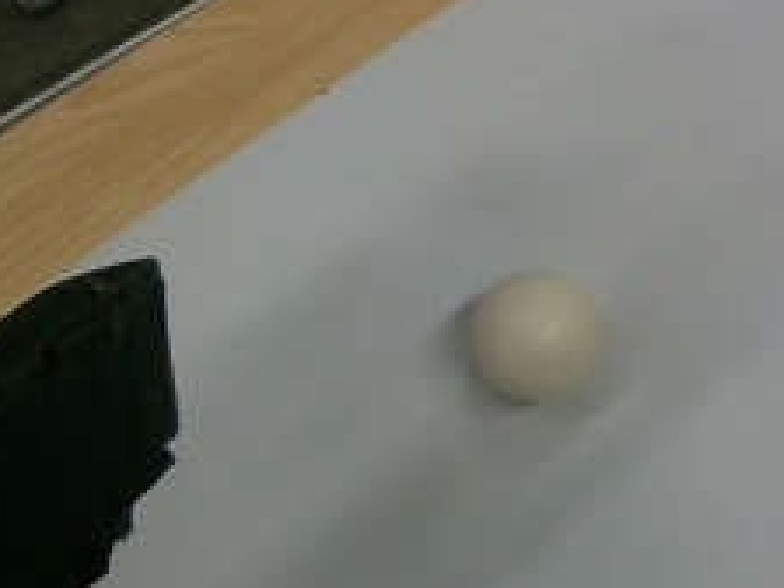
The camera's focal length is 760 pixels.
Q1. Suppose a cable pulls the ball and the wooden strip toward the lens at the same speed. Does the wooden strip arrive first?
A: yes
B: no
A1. B

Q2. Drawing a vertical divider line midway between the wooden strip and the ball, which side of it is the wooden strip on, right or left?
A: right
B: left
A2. B

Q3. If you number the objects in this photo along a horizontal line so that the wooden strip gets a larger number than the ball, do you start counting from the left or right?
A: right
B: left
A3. A

